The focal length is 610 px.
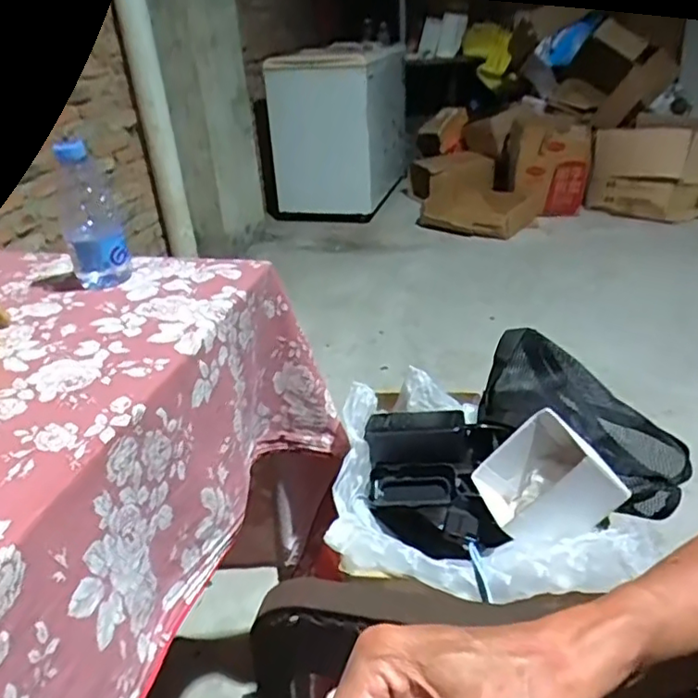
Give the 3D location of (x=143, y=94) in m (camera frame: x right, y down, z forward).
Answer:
(-0.846, -1.044, 2.511)

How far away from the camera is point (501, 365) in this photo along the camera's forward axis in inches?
31.76

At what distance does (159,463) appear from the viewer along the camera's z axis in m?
0.538

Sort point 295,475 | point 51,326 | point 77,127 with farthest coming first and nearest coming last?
point 77,127
point 295,475
point 51,326

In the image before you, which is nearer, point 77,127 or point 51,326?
point 51,326

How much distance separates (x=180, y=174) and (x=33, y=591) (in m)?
2.524

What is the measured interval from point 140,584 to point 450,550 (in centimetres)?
31.6

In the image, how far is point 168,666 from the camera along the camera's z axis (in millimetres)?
1130

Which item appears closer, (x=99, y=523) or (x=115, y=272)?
(x=99, y=523)

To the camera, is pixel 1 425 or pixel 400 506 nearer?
pixel 1 425

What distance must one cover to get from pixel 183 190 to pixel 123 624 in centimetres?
248.3

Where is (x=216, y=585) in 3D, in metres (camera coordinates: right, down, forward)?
(-0.275, 0.489, 1.265)

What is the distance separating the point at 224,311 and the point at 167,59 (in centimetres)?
226.7

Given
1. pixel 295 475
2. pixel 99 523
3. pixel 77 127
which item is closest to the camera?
pixel 99 523

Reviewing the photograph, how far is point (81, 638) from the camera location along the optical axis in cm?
43.3

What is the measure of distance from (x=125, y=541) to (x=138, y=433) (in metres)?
0.086

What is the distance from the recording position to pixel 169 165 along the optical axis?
8.665 feet

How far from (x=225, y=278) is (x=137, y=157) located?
203.4cm

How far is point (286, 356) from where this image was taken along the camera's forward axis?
80.2 cm

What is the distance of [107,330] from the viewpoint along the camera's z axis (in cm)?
62.7

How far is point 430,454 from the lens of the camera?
800 millimetres

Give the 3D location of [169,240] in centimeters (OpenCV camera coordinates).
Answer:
(-79.5, -48.3, 271.2)

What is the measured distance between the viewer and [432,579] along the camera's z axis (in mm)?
576
